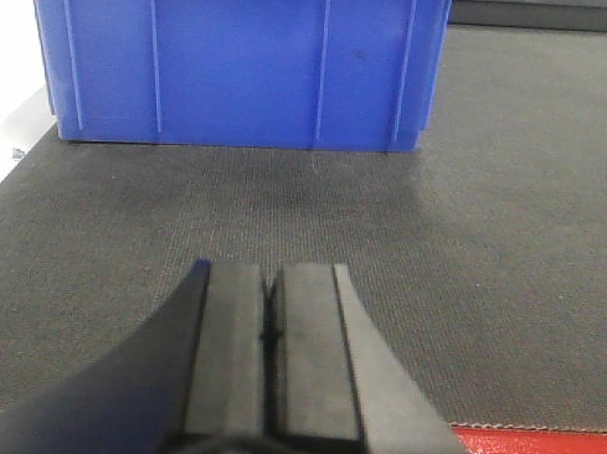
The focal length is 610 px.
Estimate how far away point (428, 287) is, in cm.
35.1
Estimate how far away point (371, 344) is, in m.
0.093
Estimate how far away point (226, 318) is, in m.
0.095
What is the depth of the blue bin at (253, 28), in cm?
48.2
